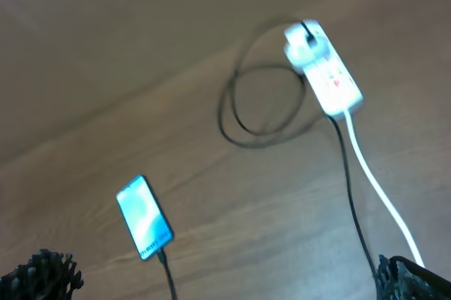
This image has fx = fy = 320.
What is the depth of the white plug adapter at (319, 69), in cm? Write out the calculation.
Actual span ≈ 6.5 cm
Edges: (307, 77), (339, 57)
Span in the image = √((339 − 307)² + (77 − 57)²) = 38 px
Depth = focal length × actual span ÷ span in the image = 320 × 6.5 ÷ 38 = 54.7 cm
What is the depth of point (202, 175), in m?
0.60
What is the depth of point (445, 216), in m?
0.42
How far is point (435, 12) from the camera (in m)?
0.54
